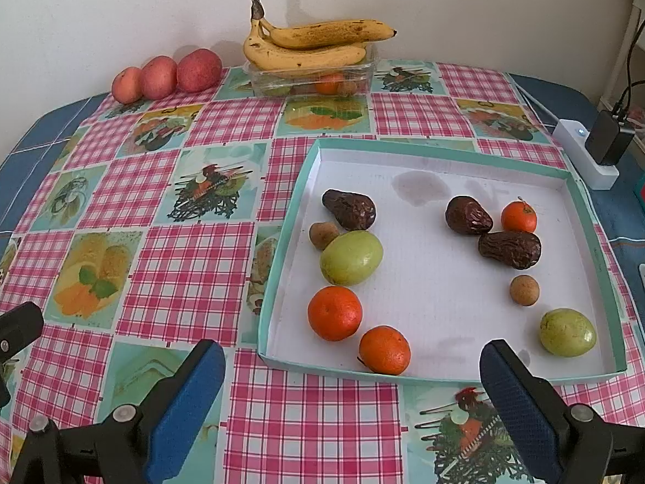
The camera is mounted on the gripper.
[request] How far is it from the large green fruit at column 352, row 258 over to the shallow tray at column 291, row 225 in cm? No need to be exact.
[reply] 7 centimetres
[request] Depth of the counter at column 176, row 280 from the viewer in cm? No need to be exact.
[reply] 27 centimetres
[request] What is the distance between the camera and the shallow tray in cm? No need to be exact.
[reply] 28 centimetres
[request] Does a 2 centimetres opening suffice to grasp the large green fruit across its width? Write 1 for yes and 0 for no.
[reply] 0
